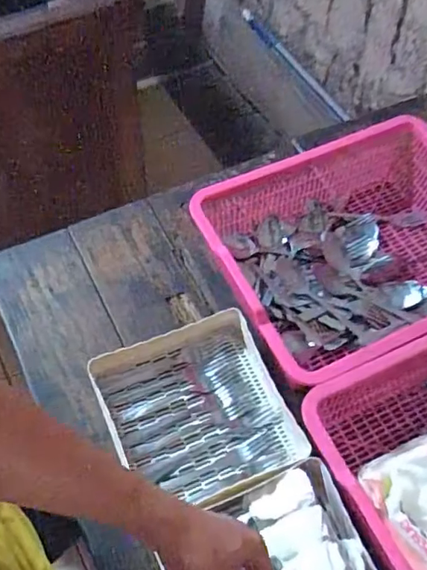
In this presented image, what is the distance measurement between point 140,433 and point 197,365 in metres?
0.117

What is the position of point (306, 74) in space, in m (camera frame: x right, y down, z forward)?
(0.309, -0.696, 1.845)

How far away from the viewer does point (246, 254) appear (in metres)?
0.798

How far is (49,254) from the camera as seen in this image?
790mm

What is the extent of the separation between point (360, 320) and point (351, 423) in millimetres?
147

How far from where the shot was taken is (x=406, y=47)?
147.5 centimetres

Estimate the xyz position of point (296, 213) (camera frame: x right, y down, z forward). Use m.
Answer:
(0.131, -0.111, 0.859)

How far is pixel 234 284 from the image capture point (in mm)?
666

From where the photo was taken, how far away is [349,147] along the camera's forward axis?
82.7cm

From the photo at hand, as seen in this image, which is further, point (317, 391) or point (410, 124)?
point (410, 124)

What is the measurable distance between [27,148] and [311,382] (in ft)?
2.509

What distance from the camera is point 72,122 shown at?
1144mm

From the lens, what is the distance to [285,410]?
2.232 ft

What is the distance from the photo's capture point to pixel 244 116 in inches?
82.00

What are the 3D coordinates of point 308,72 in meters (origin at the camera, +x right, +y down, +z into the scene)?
(0.313, -0.697, 1.828)

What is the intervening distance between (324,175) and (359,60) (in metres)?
0.981

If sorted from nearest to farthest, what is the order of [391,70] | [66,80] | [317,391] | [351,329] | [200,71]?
1. [317,391]
2. [351,329]
3. [66,80]
4. [391,70]
5. [200,71]

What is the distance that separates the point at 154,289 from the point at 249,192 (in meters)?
0.200

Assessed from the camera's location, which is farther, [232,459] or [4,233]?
[4,233]

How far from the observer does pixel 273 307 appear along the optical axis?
29.39 inches

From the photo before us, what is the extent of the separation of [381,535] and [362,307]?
320mm

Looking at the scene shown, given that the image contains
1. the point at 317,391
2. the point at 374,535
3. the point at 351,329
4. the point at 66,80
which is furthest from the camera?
the point at 66,80

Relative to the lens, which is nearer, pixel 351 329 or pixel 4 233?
pixel 351 329
